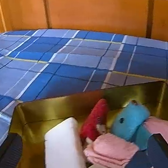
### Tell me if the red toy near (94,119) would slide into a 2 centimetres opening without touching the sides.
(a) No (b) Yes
a

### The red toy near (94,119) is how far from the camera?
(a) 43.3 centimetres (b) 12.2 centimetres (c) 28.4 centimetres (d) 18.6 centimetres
c

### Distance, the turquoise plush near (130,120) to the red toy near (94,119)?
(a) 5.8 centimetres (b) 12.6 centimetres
a

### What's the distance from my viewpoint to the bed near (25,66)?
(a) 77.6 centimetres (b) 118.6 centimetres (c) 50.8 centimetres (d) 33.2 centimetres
c

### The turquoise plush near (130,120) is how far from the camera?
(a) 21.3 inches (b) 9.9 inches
b

